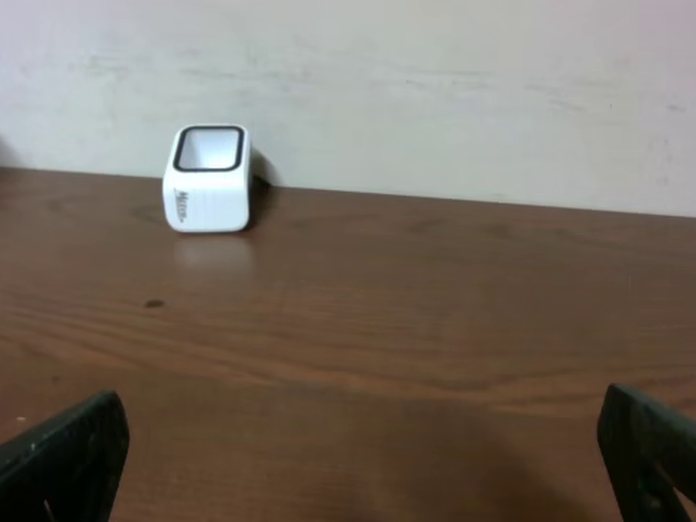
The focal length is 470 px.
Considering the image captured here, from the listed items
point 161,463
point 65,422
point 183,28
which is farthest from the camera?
point 183,28

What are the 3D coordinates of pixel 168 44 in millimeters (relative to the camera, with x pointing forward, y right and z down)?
(552, -210, -255)

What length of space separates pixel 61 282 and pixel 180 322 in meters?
0.137

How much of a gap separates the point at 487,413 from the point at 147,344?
9.90 inches

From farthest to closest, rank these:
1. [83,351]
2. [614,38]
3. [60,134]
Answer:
[60,134]
[614,38]
[83,351]

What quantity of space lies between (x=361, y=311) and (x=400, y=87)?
0.937 feet

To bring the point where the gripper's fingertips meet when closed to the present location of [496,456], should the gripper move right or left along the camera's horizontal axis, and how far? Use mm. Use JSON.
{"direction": "right", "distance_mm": 86}

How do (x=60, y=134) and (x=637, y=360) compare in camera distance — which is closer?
(x=637, y=360)

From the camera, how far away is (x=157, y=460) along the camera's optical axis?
0.273 m

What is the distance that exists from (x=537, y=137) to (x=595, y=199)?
11.3cm

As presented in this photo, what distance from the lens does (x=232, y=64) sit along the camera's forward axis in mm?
552

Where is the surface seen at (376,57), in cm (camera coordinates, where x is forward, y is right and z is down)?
(52.6, 3.2, -22.9)

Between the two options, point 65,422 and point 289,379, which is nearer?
point 65,422

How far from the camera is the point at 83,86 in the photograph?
594 mm

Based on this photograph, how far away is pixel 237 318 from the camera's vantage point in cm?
38.5

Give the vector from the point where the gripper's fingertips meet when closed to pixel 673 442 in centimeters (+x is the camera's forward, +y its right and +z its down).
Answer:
(-2.1, 5.1, -0.5)

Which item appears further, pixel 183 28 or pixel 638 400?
pixel 183 28

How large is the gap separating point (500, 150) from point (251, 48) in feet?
1.036

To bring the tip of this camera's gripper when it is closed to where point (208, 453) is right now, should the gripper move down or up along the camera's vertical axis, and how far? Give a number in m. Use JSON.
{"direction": "down", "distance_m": 0.079}

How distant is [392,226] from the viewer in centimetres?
52.9

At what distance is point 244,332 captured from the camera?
37.1 centimetres

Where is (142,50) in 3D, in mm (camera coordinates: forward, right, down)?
(559, -244, -251)

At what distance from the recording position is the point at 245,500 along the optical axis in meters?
0.252

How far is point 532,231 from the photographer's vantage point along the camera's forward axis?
1.720 feet

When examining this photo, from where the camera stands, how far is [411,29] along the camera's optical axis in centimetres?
50.8

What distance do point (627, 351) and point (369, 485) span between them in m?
0.229

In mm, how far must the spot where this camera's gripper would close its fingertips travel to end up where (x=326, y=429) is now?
209
